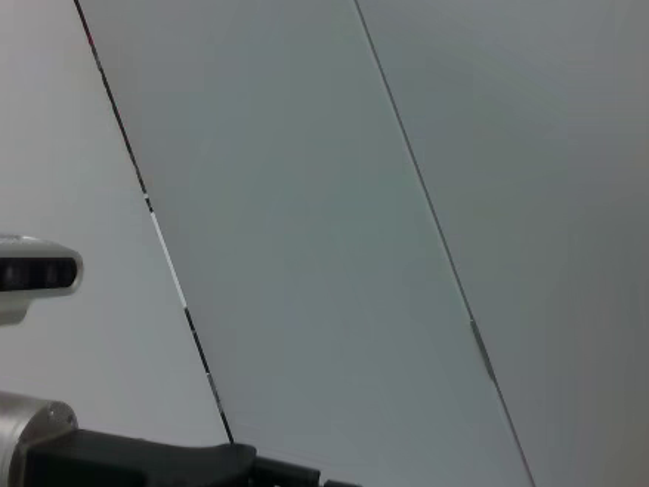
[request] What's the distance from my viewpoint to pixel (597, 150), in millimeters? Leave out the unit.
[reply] 553
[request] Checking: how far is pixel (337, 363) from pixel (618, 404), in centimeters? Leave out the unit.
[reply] 29.7
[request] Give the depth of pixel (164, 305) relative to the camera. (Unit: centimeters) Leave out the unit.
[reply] 99.2
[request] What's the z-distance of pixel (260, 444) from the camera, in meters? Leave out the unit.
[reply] 0.960
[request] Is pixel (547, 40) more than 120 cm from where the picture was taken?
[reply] no
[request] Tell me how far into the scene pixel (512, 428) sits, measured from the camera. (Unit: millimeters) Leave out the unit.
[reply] 671
